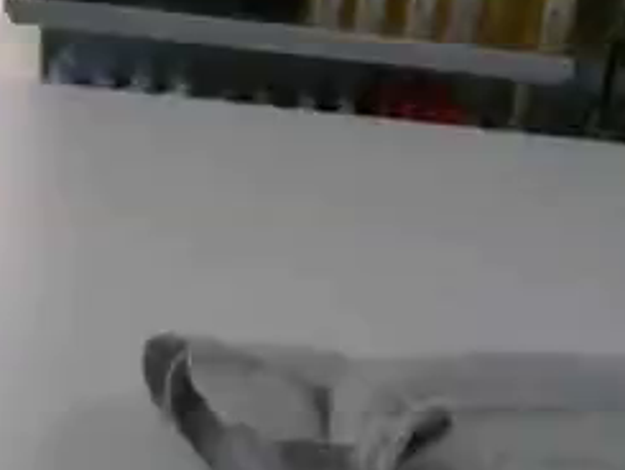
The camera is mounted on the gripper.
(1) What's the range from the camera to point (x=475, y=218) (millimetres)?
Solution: 464 mm.
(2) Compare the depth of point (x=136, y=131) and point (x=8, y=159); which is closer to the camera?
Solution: Point (x=8, y=159), I think.
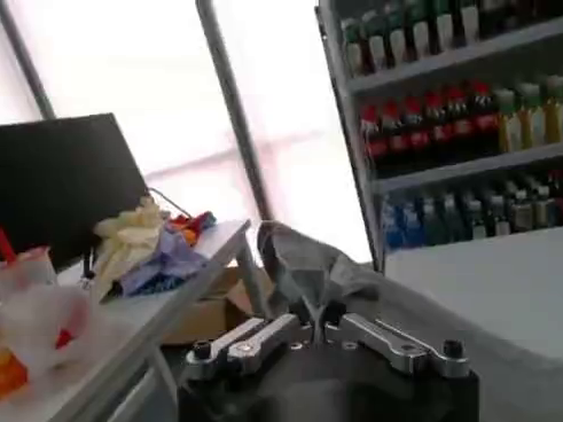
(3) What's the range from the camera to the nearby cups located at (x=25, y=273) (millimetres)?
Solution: 547 mm.
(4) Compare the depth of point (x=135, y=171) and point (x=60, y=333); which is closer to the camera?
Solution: Point (x=60, y=333), I think.
